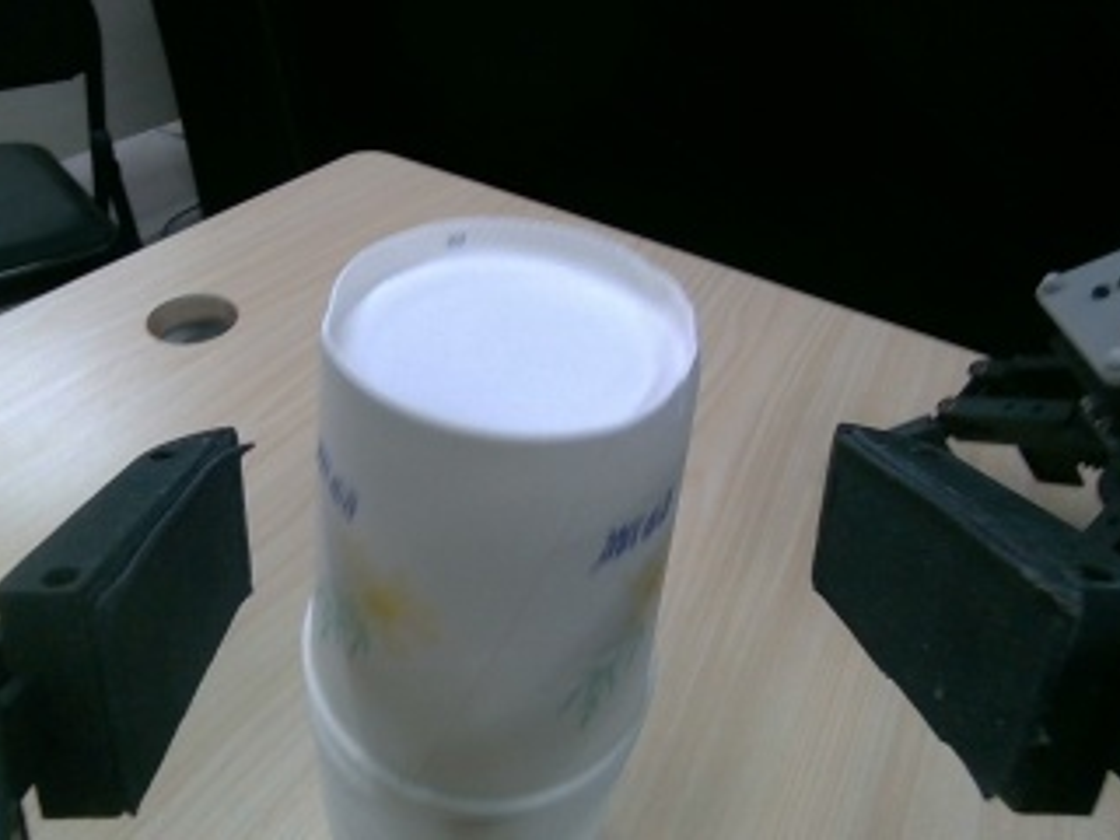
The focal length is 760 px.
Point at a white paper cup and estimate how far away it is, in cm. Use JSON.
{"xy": [505, 390], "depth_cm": 10.5}
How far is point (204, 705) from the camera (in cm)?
25.5
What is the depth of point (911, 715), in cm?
26.5
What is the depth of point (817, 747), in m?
0.255
